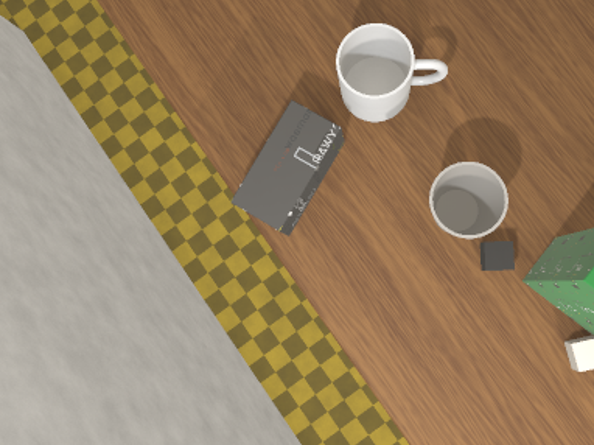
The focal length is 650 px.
> Please report the distance between the lens and the mug seen at (x=380, y=70).
[A] 361mm [B] 180mm [C] 724mm
C
> Along the viewing direction, how far away is the cube seen at (x=496, y=255)?
[A] 309mm [B] 143mm [C] 666mm [D] 1435mm
C
> What depth would a depth sensor at the camera report for pixel (x=274, y=190)?
[A] 149mm [B] 312mm [C] 655mm
C
> Could you estimate how far pixel (x=537, y=276) is from the camera?
[A] 1246mm [B] 2439mm [C] 636mm
C
> Give me the range from the camera to pixel (x=373, y=38).
[A] 669mm [B] 1471mm [C] 304mm
A
> Let me know the depth of pixel (x=339, y=115).
[A] 729mm [B] 396mm
A
> Please tell me the depth of pixel (x=310, y=170) as seen from the camera.
[A] 429mm [B] 282mm [C] 653mm [D] 186mm
C
> Pixel (x=305, y=142) is how far from the camera?
[A] 230mm [B] 462mm [C] 656mm [D] 326mm
C
